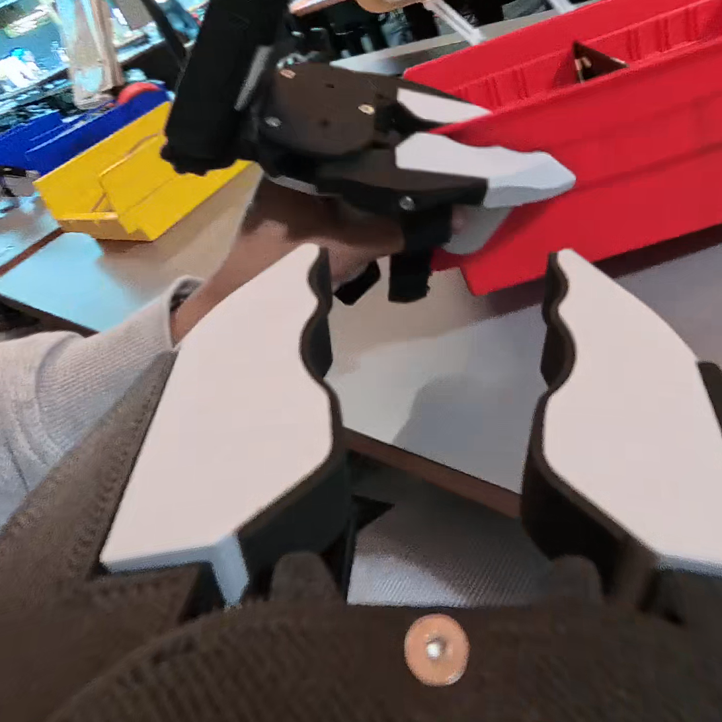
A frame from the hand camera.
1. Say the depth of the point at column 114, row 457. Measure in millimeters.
about 82 mm
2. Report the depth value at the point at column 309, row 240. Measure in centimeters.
about 25.6 cm
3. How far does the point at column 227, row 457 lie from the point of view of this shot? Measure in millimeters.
about 80 mm
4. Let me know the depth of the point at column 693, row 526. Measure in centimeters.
about 6.4 cm
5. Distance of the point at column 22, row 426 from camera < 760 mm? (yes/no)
yes
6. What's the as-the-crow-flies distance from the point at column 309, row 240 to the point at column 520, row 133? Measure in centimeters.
about 11.2 cm
